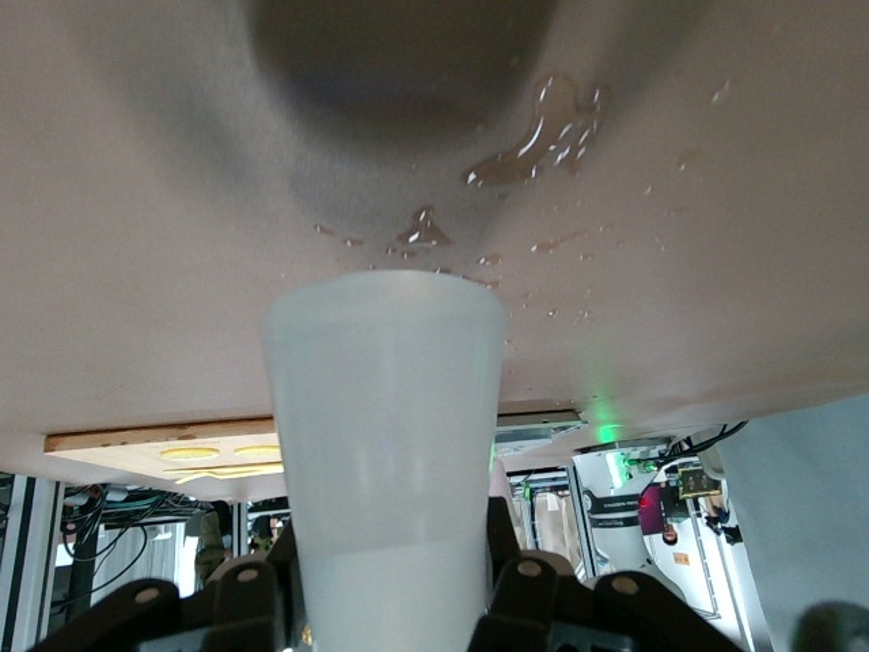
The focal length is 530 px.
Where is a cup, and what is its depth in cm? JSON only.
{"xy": [384, 359], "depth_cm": 11.8}
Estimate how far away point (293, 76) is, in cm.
13.3
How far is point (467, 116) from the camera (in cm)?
15.3
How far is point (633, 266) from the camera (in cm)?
27.3
